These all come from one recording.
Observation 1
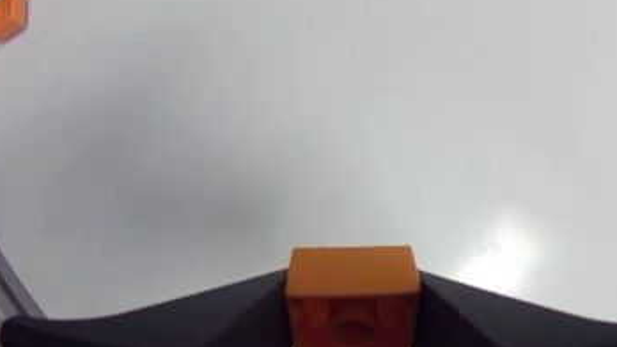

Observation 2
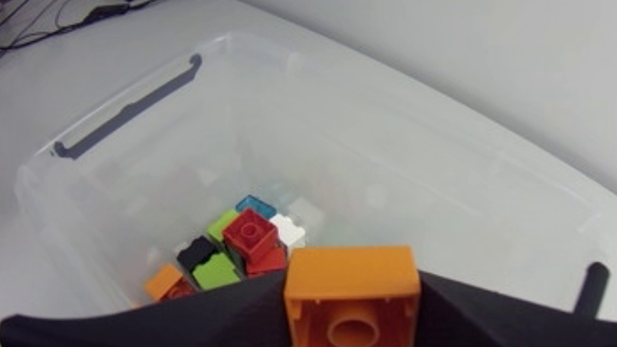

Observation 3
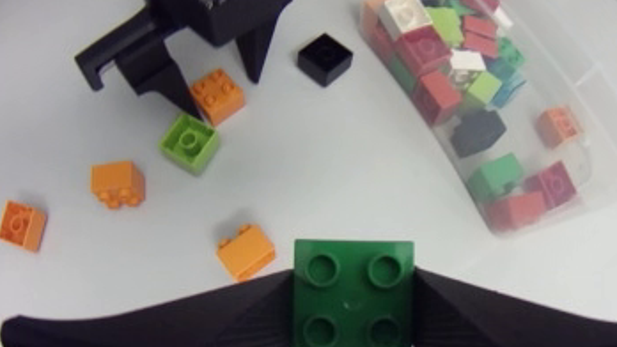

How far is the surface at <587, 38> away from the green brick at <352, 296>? Around 30.7 cm.
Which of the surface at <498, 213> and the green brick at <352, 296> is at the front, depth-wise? Looks like the green brick at <352, 296>.
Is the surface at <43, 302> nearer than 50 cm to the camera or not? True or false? True
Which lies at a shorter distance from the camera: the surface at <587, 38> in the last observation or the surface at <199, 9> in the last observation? That would be the surface at <199, 9> in the last observation.
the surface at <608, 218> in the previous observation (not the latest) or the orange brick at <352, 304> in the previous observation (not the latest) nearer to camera The nearer one is the orange brick at <352, 304> in the previous observation (not the latest).
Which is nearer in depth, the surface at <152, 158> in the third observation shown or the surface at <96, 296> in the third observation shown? The nearer one is the surface at <96, 296> in the third observation shown.
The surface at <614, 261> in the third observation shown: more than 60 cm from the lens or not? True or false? False
